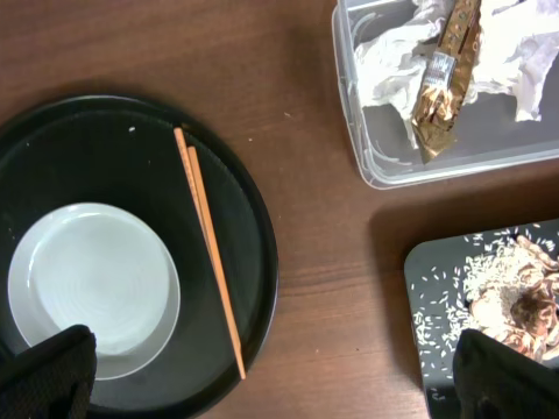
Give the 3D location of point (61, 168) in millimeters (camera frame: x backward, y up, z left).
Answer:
(-400, 45, 235)

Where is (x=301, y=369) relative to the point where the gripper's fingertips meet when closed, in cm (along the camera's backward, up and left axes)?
(-30.7, -13.6, -2.5)

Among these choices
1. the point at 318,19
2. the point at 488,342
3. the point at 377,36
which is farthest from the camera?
the point at 318,19

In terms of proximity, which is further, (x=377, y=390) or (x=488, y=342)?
(x=377, y=390)

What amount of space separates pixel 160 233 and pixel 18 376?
0.340 meters

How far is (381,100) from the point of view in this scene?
0.362 metres

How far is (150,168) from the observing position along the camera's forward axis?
1.292ft

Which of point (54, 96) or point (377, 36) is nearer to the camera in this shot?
point (377, 36)

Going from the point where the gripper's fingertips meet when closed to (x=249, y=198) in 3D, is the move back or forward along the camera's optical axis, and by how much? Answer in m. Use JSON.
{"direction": "forward", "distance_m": 0.290}

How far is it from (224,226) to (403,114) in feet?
0.673

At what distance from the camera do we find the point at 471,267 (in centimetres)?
38.1

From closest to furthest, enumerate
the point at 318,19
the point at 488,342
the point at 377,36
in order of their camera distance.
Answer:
the point at 488,342
the point at 377,36
the point at 318,19

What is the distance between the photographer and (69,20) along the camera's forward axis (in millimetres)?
395

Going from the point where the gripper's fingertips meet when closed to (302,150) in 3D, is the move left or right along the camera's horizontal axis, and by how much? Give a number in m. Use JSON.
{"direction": "right", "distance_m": 0.025}

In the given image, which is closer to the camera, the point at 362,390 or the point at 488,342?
the point at 488,342

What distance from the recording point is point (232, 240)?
0.393 m

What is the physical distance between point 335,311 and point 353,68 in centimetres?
24.5

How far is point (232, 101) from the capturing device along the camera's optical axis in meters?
0.390

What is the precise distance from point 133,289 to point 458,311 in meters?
0.339

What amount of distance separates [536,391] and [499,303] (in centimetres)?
36.1

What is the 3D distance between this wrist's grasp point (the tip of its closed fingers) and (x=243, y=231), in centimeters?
29.9

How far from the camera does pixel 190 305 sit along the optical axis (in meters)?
0.401

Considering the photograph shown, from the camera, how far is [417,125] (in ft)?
1.133

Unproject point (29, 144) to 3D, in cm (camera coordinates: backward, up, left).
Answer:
(-39.9, 7.0, 27.0)

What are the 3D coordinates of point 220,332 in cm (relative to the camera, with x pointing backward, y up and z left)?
(-40.1, -13.1, 6.3)

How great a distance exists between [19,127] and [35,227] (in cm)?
10.6

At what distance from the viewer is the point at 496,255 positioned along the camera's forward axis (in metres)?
0.378
